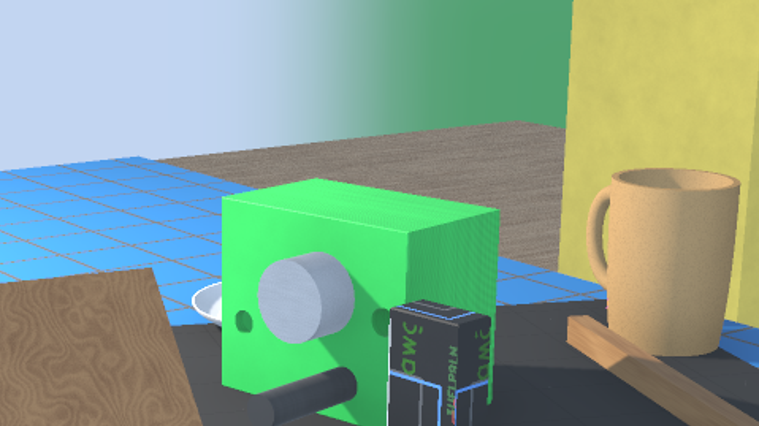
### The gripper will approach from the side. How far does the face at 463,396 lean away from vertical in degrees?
0

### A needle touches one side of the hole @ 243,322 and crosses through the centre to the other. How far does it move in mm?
13

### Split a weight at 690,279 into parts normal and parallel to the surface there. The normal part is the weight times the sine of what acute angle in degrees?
2

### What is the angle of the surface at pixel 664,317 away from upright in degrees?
5

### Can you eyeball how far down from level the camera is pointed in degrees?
12

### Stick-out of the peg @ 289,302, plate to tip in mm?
25

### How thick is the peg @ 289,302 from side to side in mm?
41

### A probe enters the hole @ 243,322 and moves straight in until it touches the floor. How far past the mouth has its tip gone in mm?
6

